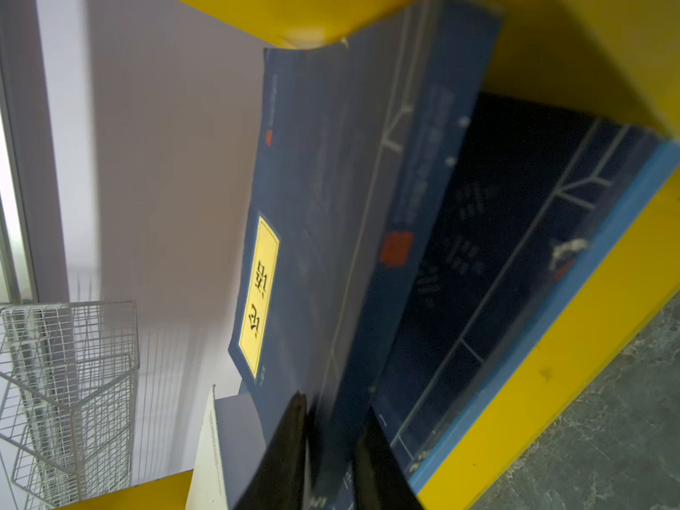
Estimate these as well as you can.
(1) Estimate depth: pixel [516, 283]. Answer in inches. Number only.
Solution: 3.3
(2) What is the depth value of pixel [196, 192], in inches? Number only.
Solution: 14.7
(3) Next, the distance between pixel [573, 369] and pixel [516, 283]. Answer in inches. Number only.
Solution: 6.0
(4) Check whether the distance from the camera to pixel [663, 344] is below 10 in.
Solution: yes
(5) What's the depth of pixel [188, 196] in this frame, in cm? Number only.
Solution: 37.2
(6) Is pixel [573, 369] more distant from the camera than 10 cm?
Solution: yes
